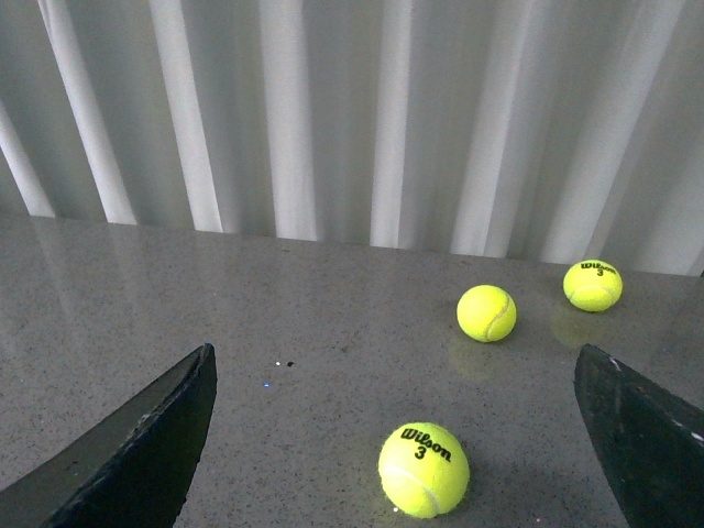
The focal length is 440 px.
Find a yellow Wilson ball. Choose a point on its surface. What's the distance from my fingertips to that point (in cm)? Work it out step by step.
Where the fingertips would meet: pixel (390, 363), depth: about 10.2 cm
Yellow Wilson ball: pixel (592, 283), depth: about 57.2 cm
Ahead = object depth - fingertip depth = 57.2 - 10.2 = 47.0 cm
Right of the fingertips: about 30.7 cm
Down from the fingertips: about -0.5 cm
Total distance = sqrt(ahead^2 + right^2 + down^2) = sqrt(47.0^2 + 30.7^2 + (-0.5)^2) = 56.1 cm
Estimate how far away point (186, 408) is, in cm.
8.3
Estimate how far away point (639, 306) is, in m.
0.603
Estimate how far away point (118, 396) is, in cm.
44.1
